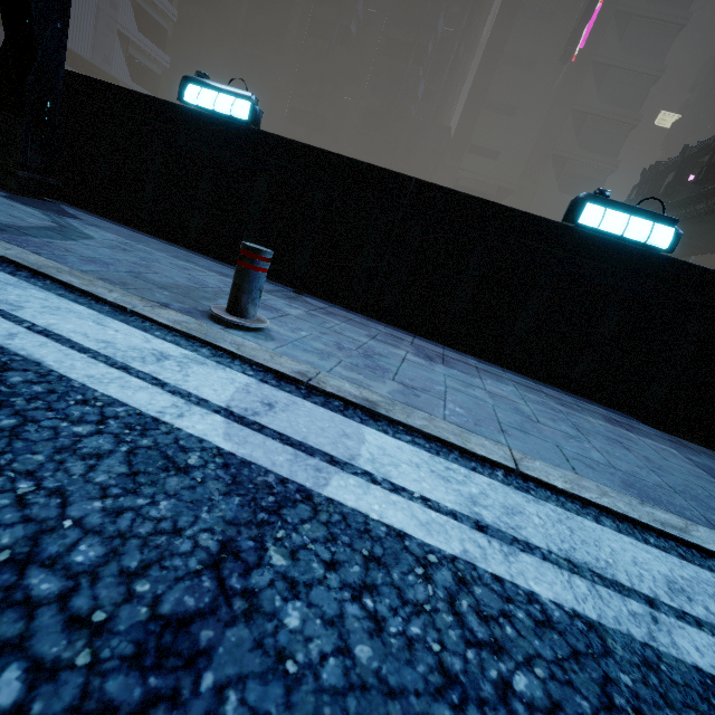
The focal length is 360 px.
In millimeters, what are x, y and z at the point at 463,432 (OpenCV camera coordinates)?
(631, 451, 2137)

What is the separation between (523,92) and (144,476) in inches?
2679

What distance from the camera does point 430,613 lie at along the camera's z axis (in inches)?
36.5

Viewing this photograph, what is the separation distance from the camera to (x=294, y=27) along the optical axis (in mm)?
56656

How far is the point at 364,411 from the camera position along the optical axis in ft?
6.68

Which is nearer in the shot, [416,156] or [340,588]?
[340,588]

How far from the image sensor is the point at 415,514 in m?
1.29

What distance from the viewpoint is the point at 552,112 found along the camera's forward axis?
51156 mm

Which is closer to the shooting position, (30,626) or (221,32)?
(30,626)

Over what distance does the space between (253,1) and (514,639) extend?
81.4 meters

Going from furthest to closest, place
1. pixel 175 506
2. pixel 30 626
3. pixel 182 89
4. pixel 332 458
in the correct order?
pixel 182 89
pixel 332 458
pixel 175 506
pixel 30 626

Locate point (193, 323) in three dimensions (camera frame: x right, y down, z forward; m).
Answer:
(-1.09, -0.23, 2.38)

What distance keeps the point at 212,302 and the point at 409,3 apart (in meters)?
67.4

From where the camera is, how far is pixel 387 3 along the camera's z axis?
174ft

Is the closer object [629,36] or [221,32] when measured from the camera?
[629,36]

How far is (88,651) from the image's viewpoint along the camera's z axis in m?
0.63

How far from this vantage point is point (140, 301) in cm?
246

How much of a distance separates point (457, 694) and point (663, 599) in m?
1.06

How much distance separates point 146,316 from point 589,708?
8.43ft

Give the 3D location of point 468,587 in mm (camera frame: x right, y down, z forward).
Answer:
(328, 677, 1055)

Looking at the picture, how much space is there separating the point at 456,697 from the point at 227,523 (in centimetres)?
67

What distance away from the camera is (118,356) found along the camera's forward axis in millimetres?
1663

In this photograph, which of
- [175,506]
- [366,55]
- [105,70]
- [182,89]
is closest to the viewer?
[175,506]
